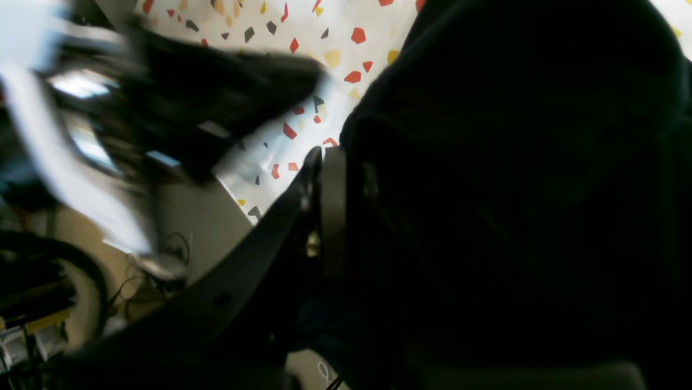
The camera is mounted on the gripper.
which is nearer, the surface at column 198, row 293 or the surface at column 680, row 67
the surface at column 198, row 293
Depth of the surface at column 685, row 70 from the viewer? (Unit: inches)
roughly 4.3 in
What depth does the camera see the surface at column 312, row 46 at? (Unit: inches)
roughly 8.0 in
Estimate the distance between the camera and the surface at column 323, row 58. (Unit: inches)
roughly 7.9 in
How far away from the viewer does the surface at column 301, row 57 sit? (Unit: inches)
roughly 8.2 in
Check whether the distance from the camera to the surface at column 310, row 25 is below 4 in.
no
